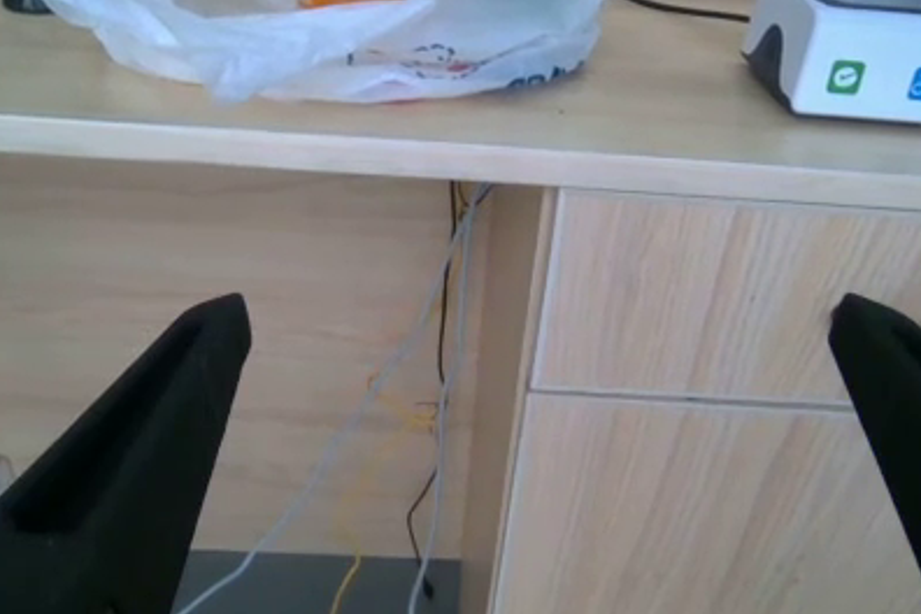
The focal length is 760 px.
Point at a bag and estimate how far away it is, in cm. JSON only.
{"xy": [426, 43], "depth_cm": 37.0}
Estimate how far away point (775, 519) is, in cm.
54.0
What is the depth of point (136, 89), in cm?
38.3
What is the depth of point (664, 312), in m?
0.422
